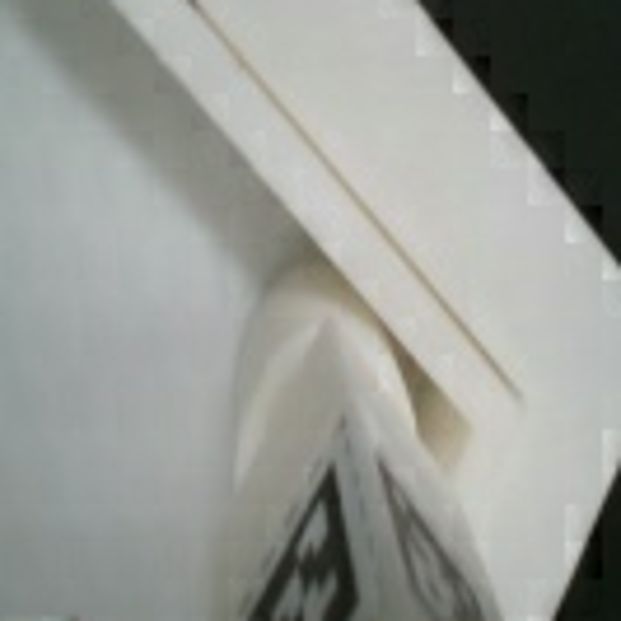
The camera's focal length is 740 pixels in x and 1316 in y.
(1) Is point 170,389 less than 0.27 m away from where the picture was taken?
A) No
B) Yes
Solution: B
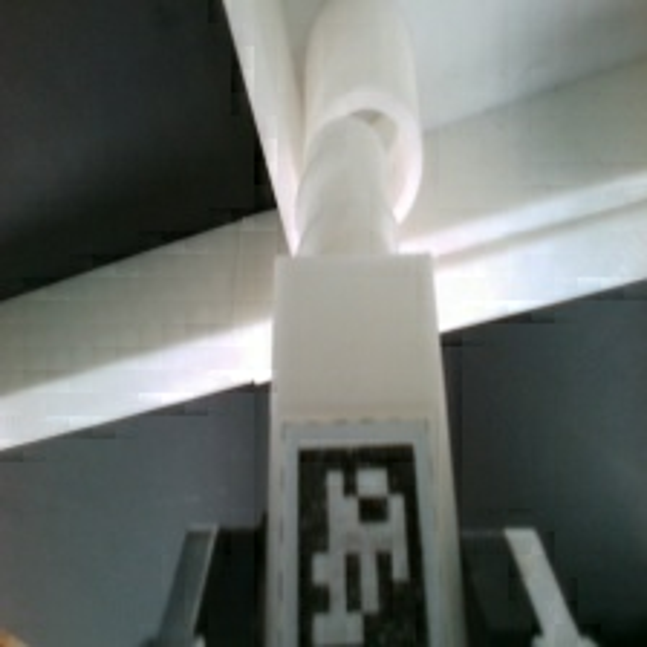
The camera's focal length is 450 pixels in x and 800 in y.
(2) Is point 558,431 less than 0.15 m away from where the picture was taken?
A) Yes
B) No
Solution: B
